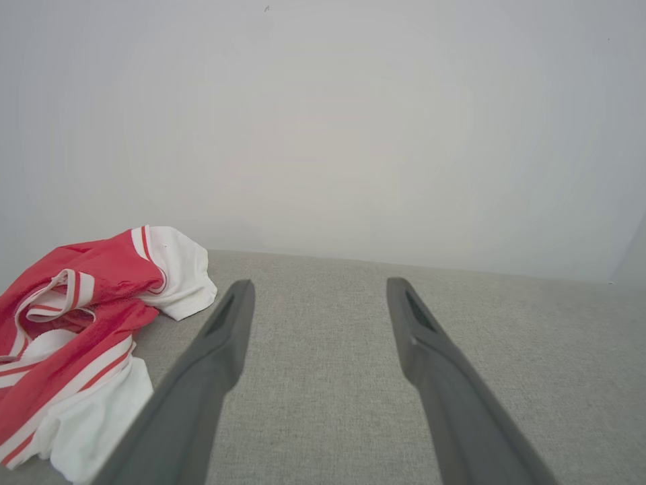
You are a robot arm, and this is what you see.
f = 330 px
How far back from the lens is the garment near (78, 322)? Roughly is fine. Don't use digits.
Twenty-five centimetres
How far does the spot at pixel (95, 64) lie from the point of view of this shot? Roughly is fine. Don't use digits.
Forty-six centimetres
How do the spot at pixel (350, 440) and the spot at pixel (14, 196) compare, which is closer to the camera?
The spot at pixel (350, 440)
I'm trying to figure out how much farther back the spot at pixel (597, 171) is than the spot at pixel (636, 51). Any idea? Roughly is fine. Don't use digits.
Ten centimetres
